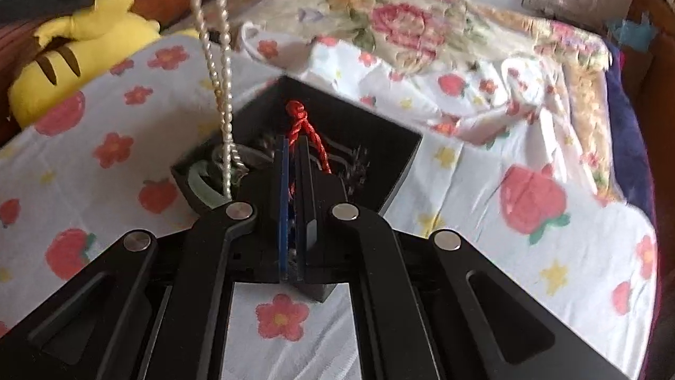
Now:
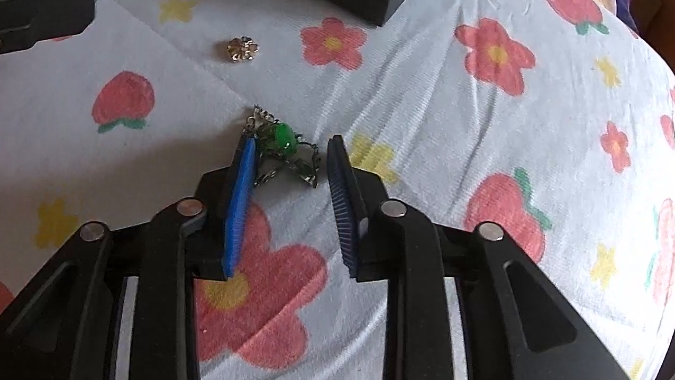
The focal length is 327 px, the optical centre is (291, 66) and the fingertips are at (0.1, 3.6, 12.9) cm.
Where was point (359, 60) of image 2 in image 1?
[301, 333]
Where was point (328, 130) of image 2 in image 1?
out of view
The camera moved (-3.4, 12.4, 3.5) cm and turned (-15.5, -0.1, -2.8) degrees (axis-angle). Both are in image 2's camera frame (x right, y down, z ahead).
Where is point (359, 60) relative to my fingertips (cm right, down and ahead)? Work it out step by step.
Match in image 1: (301, 333)
Lens distortion: too large to triangulate
Depth by eye ≈ 15.9 cm
Right of the camera = (x - centre x) * depth / focal length = (359 - 291) * 15.9 / 327 = 3.3 cm
Down from the camera = (y - centre y) * depth / focal length = (60 - 66) * 15.9 / 327 = -0.3 cm
Offset = (right, down, depth) - fingertips = (3.3, -0.3, 15.9) - (0.1, 3.6, 12.9) = (3.2, -3.9, 3.0) cm
Between the fingers? no
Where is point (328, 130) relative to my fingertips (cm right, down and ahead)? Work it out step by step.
Match in image 1: out of view, so can't triangulate
Depth by eye ≈ 13.6 cm
Right of the camera = (x - centre x) * depth / focal length = (328 - 291) * 13.6 / 327 = 1.5 cm
Down from the camera = (y - centre y) * depth / focal length = (130 - 66) * 13.6 / 327 = 2.7 cm
Offset = (right, down, depth) - fingertips = (1.5, 2.7, 13.6) - (0.1, 3.6, 12.9) = (1.4, -0.9, 0.7) cm
Between the fingers? maybe
